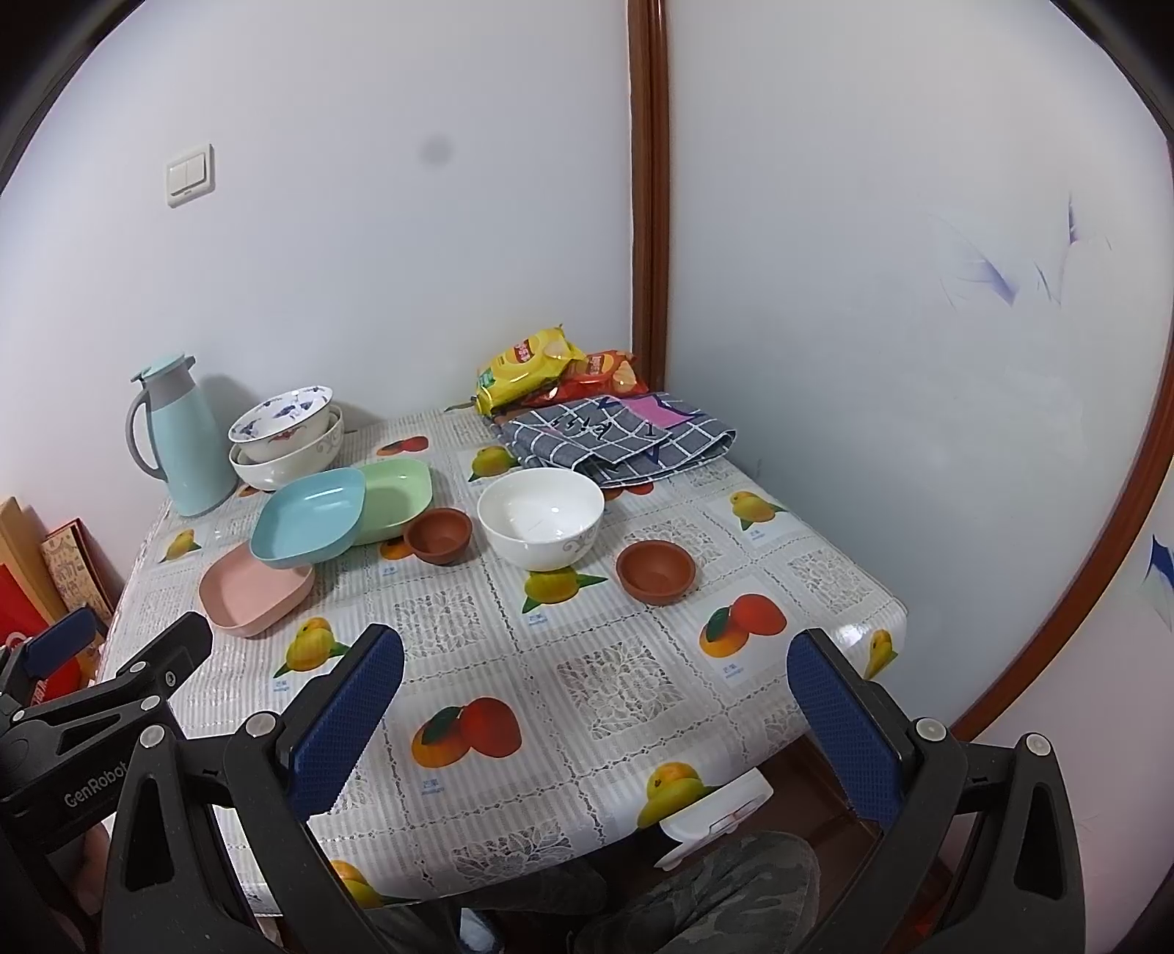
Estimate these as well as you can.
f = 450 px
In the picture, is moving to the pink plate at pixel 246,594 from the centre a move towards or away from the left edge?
towards
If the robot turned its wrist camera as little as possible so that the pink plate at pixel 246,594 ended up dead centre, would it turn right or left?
left
